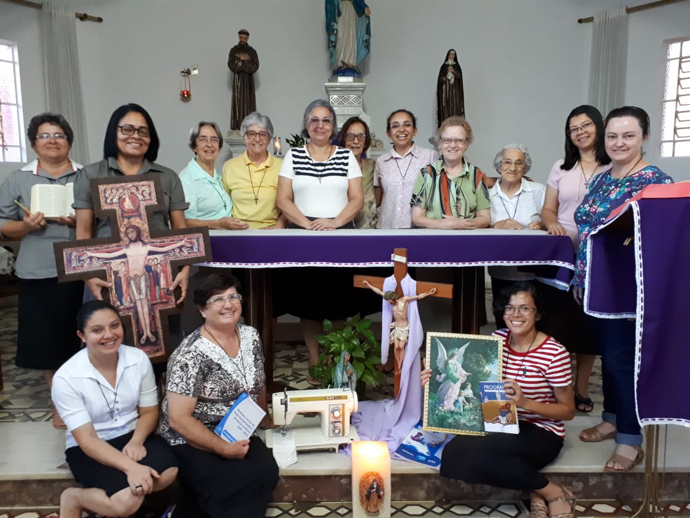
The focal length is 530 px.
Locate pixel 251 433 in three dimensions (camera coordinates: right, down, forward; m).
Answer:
(-0.39, 0.73, 2.23)

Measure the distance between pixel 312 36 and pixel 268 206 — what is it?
579 cm

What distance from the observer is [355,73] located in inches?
290

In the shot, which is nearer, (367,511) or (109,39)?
(367,511)

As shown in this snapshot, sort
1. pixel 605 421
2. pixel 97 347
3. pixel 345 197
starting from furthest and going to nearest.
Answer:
pixel 345 197 > pixel 605 421 > pixel 97 347

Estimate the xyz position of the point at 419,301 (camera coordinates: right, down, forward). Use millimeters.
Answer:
(577, 331, 4117)

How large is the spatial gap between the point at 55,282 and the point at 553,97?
788 centimetres

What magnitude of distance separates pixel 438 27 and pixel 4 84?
6494 millimetres

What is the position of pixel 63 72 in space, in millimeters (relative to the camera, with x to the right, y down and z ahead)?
(-4034, -2668, 7637)

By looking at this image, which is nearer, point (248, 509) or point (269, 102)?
point (248, 509)

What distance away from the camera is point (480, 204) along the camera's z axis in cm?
318

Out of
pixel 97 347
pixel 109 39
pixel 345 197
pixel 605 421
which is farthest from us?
pixel 109 39

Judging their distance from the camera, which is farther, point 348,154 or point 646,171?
point 348,154

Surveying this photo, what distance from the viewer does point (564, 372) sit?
231 cm

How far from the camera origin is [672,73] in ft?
26.1

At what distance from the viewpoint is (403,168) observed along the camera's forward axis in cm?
362

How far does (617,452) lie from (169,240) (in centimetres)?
226

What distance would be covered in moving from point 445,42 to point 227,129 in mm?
3669

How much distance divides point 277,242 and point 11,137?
7.05 metres

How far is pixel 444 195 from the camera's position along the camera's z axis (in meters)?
3.17

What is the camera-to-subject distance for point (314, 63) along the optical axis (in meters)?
8.29

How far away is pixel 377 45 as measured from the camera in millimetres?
8336

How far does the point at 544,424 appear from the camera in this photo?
2.38 metres
